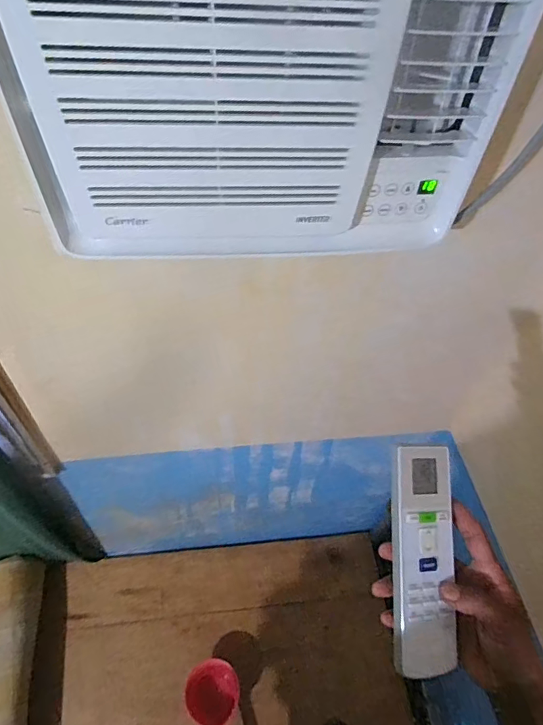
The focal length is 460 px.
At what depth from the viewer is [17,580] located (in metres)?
1.344

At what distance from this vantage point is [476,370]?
95.1cm

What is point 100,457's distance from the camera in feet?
3.481

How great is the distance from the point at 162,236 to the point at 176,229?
0.69 inches

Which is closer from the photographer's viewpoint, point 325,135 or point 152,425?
point 325,135

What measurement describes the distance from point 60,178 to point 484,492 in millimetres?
990

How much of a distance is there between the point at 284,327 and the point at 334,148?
0.586 meters

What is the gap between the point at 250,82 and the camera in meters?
0.408

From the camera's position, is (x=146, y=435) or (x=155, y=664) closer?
(x=146, y=435)

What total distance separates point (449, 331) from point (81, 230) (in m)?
0.720

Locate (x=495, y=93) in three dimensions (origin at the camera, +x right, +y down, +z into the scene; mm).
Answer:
(214, -256, 438)

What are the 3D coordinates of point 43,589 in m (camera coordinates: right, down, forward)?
(-0.710, 0.706, 1.429)

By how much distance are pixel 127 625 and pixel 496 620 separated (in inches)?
55.28

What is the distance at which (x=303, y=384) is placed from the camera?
1.082m

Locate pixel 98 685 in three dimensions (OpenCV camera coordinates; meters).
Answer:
(-0.511, 0.952, 1.354)

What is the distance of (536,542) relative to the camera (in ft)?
2.860

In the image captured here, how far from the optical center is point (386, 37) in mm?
383

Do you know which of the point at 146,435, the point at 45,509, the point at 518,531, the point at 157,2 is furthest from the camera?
the point at 45,509

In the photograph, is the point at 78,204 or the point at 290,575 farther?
the point at 290,575

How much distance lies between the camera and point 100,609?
1468 mm

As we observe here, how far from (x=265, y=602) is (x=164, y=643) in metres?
0.337

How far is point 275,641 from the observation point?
1.455 meters

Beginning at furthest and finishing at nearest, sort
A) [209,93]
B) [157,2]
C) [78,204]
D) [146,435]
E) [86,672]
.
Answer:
[86,672]
[146,435]
[78,204]
[209,93]
[157,2]
